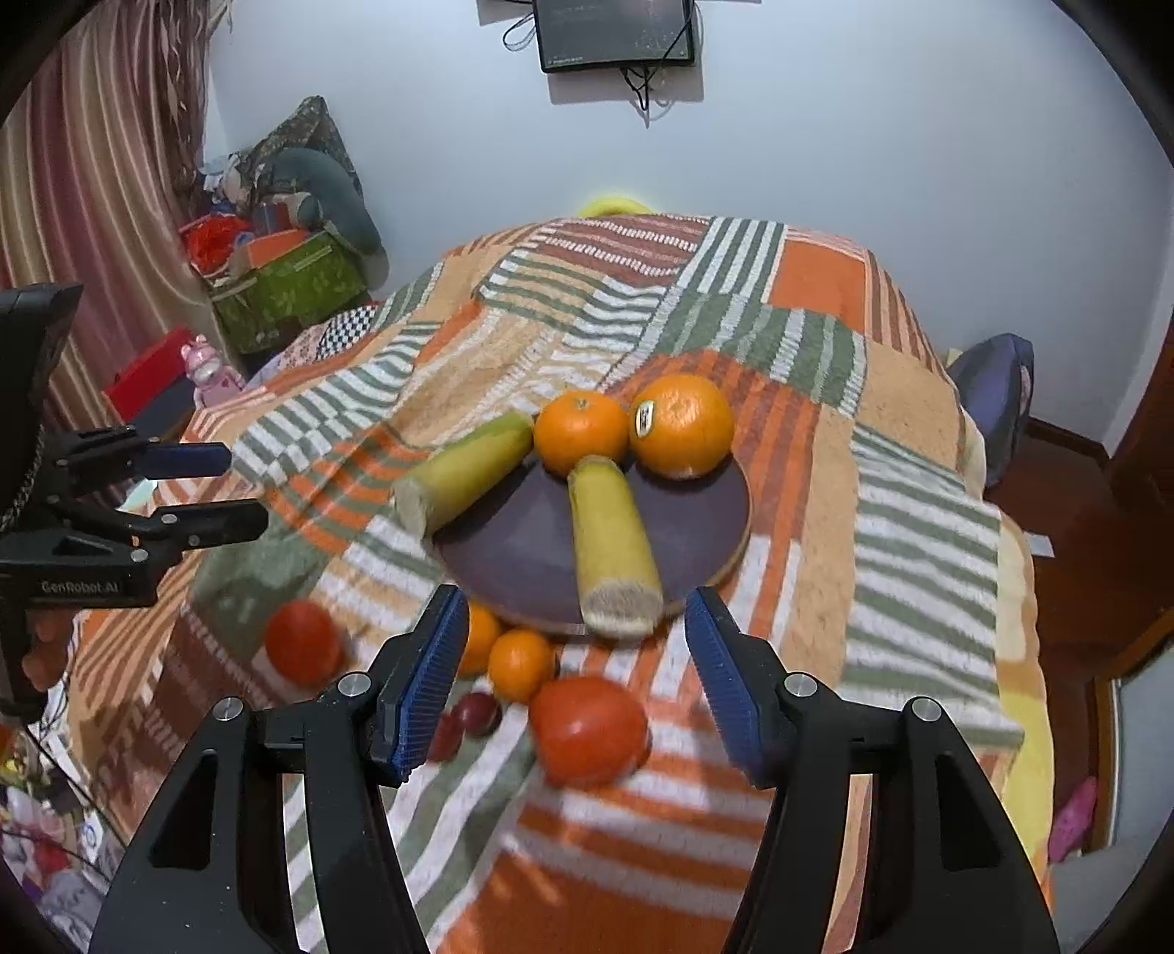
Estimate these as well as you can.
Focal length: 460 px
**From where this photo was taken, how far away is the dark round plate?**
262 mm

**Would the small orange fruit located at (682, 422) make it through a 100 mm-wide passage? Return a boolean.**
true

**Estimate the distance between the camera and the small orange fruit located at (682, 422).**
257 mm

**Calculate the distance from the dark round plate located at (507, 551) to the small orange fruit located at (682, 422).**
127 mm

